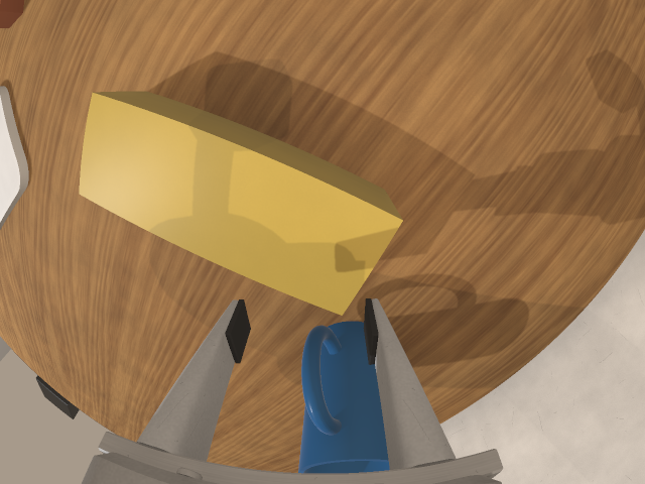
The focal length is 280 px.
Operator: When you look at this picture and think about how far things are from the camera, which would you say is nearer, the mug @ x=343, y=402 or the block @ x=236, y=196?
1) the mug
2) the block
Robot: 2)
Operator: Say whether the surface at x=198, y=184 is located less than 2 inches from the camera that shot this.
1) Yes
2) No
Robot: 2)
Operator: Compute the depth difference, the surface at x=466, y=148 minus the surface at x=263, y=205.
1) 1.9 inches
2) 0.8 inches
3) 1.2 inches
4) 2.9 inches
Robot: 3)
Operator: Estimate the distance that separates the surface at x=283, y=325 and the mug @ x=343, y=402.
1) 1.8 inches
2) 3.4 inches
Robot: 2)
